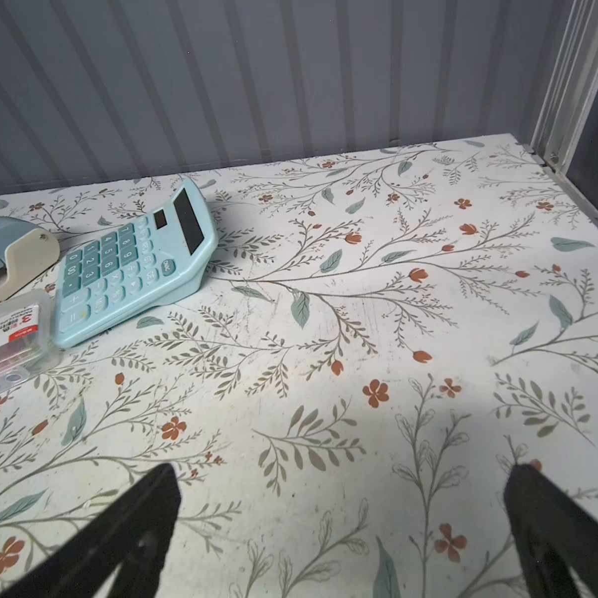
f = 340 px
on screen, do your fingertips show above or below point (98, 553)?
above
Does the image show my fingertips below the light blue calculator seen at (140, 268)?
yes
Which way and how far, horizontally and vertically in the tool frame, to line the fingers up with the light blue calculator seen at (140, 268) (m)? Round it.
0.17 m to the left, 0.02 m down
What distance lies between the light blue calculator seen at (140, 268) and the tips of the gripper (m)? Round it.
0.26 m
